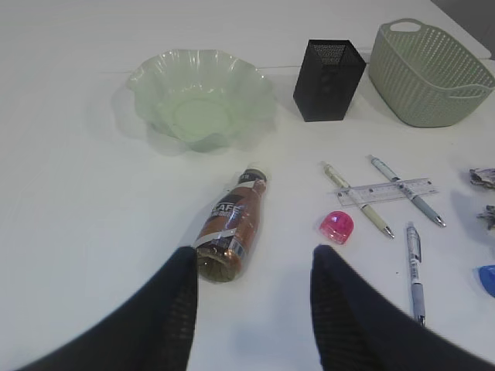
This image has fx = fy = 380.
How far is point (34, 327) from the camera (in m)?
0.37
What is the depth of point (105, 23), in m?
0.74
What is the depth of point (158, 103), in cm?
59.2
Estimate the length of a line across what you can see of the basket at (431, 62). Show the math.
Actual size ≈ 21.4 cm
Edges: (379, 29), (466, 116)
Size in the image = √((466 − 379)² + (116 − 29)²) = 123 px
